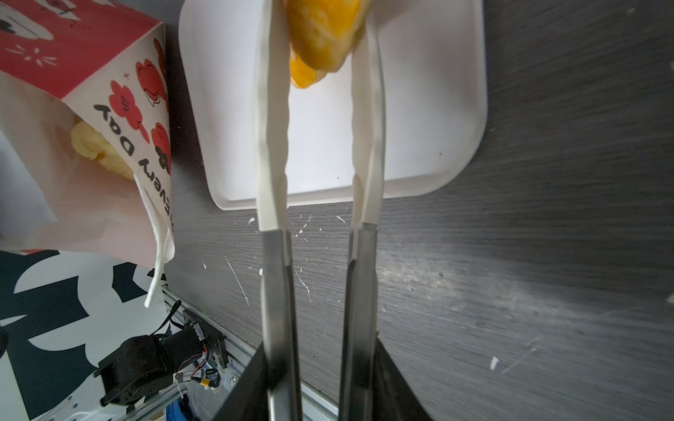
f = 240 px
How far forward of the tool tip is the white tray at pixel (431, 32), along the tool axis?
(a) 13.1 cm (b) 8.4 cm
b
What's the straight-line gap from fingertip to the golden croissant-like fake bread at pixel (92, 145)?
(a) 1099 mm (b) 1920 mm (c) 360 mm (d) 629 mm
c
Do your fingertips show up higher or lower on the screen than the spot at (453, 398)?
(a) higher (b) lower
a
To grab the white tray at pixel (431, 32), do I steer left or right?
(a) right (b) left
a
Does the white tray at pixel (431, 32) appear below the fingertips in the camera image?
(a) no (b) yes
a
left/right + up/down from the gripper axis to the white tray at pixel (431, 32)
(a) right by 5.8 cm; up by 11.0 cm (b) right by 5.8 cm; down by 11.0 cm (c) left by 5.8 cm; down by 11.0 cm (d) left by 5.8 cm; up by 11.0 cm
a
